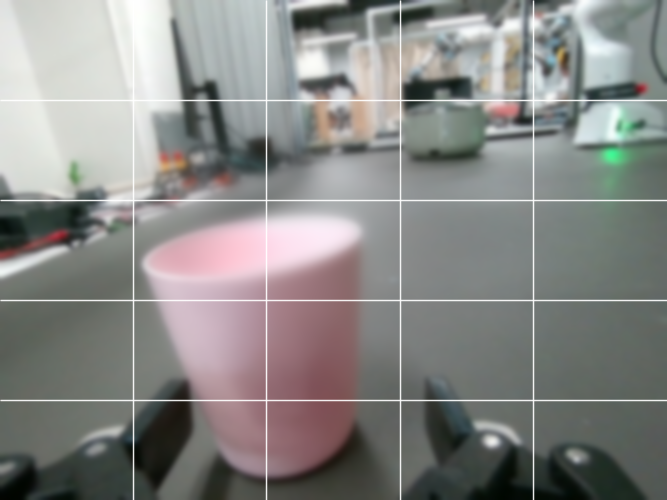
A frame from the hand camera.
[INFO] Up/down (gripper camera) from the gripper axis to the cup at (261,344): Up.
